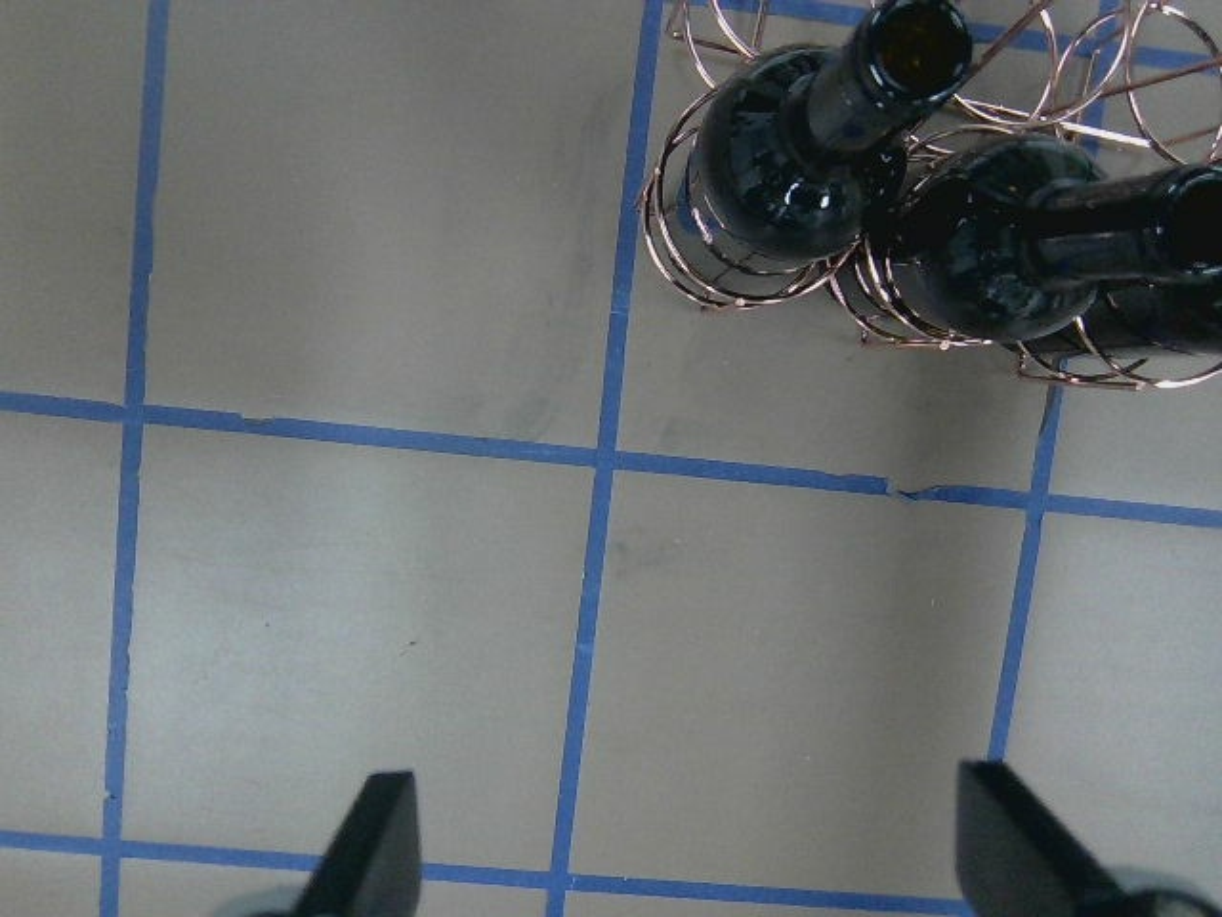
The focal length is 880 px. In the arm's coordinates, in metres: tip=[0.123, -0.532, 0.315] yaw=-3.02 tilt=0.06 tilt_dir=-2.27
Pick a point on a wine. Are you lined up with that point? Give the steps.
Wine: pixel (1003, 247)
Where the gripper would land: (615, 536)
Error right in the picture: about 0.123 m
Error up in the picture: about 0.119 m
Picture right, in the arm's axes = (cos(yaw), sin(yaw)) = (cos(-3.02), sin(-3.02)) = (-0.993, -0.121)
Picture up, in the arm's axes = (-sin(yaw), cos(yaw)) = (0.121, -0.993)
Move = error right * picture right + error up * picture up = 0.123 * (-0.993, -0.121) + 0.119 * (0.121, -0.993) = (-0.108, -0.133) m
Target = tip + move = (0.123, -0.532) + (-0.108, -0.133) = (0.015, -0.665) m
Length of the move = sqrt((-0.108)^2 + (-0.133)^2) = 0.171 m
Lined up (within 0.02 m)? 0.171 >= 0.02, so no
